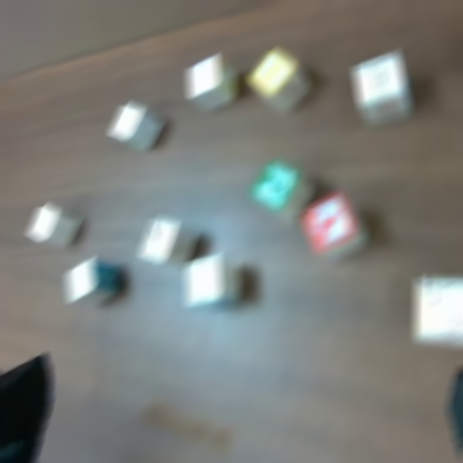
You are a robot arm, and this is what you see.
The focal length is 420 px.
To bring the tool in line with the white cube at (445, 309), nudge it right.
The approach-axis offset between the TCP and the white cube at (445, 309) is 123 mm.
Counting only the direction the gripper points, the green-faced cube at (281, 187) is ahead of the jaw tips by 216 mm.
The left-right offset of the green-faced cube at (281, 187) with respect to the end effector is 20 mm right.
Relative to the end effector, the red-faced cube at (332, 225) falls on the right.
